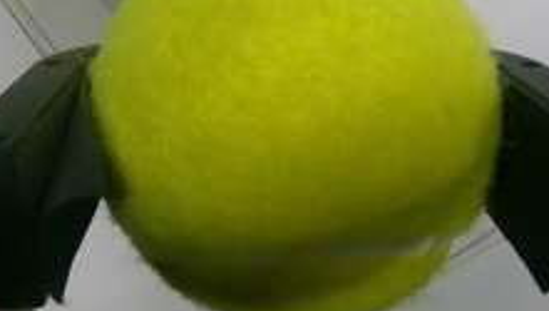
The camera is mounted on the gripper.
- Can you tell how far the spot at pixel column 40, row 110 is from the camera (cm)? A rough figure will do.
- Around 8 centimeters.
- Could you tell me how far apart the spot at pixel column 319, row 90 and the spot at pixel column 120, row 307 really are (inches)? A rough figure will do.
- Around 8 inches.
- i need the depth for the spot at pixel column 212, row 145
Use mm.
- Around 73 millimeters.
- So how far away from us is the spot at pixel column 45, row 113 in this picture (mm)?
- Around 81 millimeters.
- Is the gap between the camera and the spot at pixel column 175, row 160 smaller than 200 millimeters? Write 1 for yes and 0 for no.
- 1
